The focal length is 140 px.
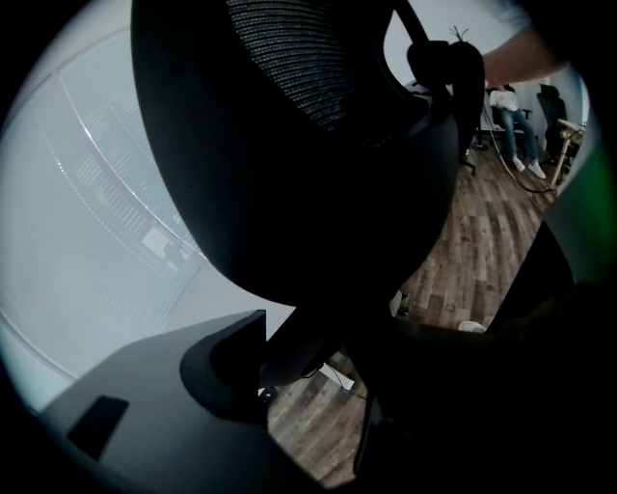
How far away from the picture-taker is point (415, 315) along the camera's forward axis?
77.3cm

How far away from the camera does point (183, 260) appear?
0.531 metres

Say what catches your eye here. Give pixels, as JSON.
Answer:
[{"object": "backrest", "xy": [288, 145]}]

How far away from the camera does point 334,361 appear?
0.810 m

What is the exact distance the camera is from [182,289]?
531mm

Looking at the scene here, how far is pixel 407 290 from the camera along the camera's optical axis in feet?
2.925

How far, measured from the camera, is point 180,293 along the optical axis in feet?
1.724

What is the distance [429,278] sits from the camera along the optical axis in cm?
84.9

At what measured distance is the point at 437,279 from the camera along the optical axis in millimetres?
813

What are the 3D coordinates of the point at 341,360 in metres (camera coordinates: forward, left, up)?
(0.795, -0.222, -0.759)
